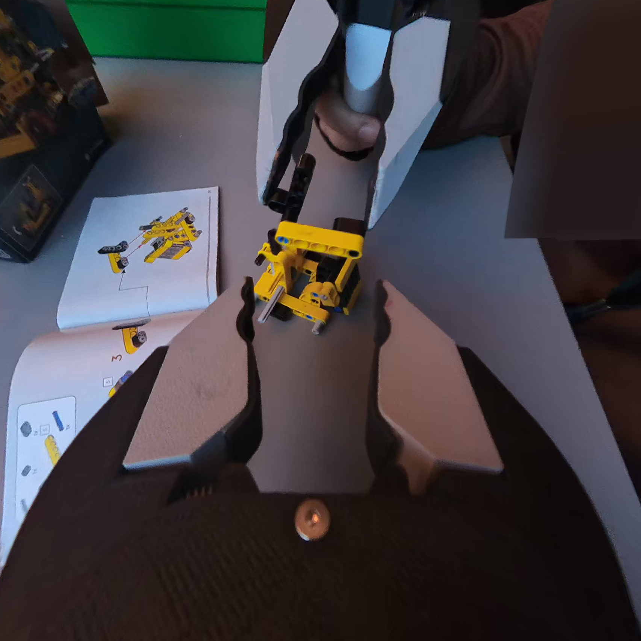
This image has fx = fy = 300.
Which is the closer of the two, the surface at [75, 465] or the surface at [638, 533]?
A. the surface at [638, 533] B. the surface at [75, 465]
B

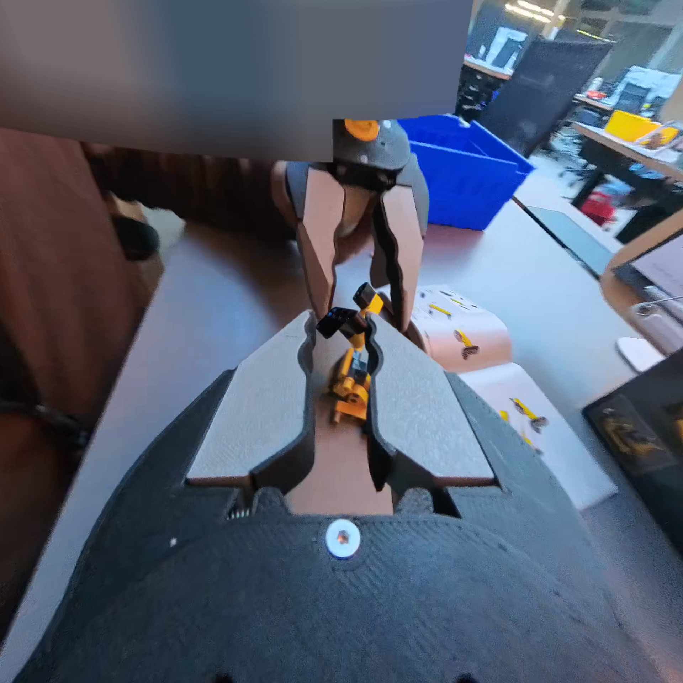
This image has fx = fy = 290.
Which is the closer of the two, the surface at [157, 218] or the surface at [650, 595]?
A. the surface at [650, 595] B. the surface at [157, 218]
A

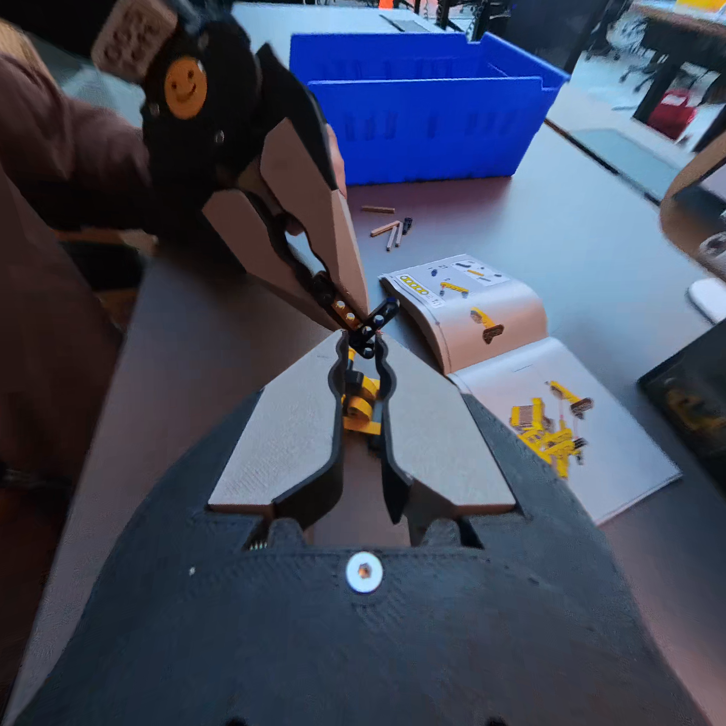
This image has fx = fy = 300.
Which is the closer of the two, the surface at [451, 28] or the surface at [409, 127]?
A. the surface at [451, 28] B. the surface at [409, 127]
B

